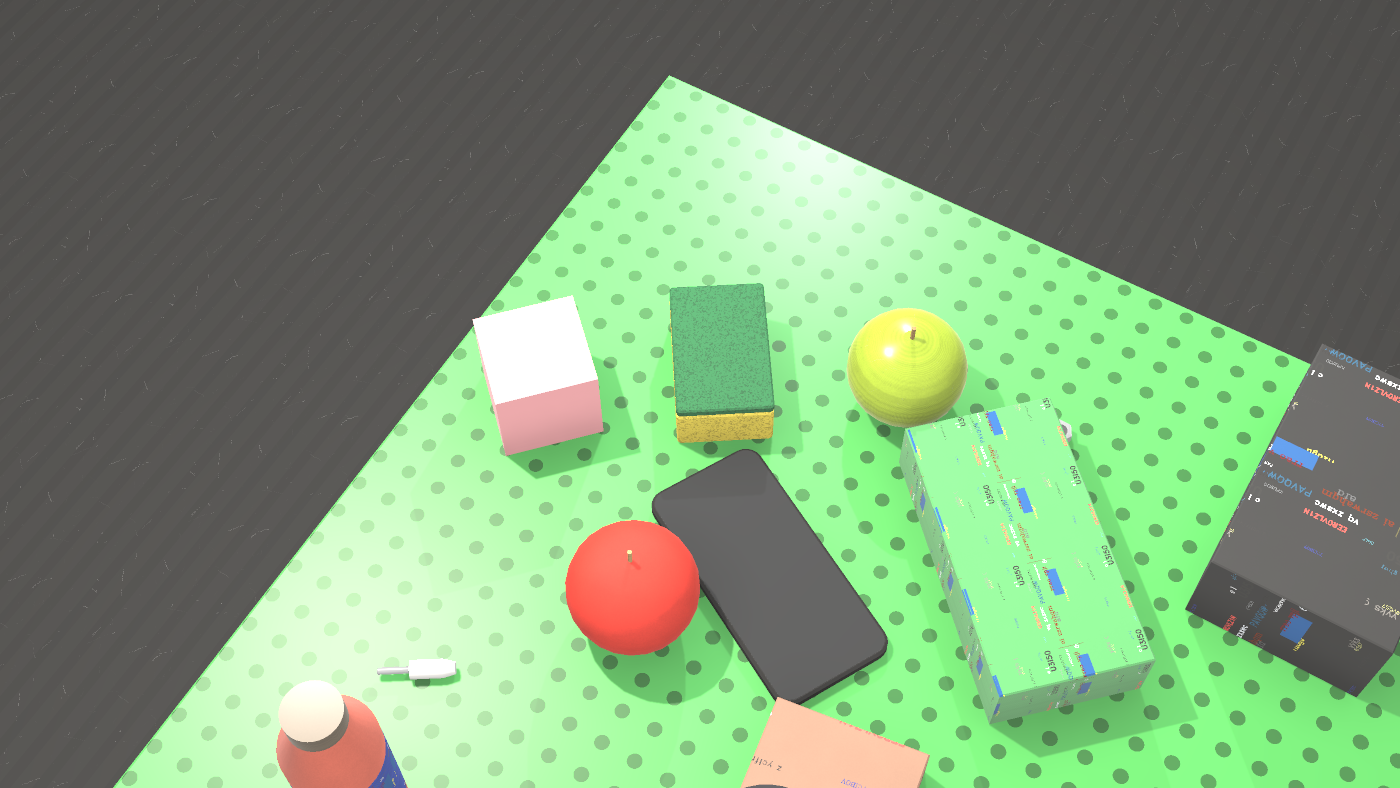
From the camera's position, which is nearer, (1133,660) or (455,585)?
(1133,660)

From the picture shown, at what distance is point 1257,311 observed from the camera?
1.896 meters

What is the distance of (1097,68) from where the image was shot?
2073 millimetres

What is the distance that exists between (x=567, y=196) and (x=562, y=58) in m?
0.203

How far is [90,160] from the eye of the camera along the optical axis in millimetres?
2012

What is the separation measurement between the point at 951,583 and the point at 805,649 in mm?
88

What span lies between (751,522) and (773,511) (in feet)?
0.048

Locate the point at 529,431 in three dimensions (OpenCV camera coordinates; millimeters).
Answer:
(-99, 22, 1027)

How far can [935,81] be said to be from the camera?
6.771ft

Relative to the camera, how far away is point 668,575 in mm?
934

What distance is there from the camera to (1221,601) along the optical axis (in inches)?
37.85

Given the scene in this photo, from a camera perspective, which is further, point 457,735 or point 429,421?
point 429,421

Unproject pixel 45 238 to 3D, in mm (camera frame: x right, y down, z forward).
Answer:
(-723, -172, 1956)

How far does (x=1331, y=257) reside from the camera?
1932 millimetres

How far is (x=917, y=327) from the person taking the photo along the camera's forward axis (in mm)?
1011

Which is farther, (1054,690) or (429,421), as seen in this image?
(429,421)

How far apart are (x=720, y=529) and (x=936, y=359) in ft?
0.512
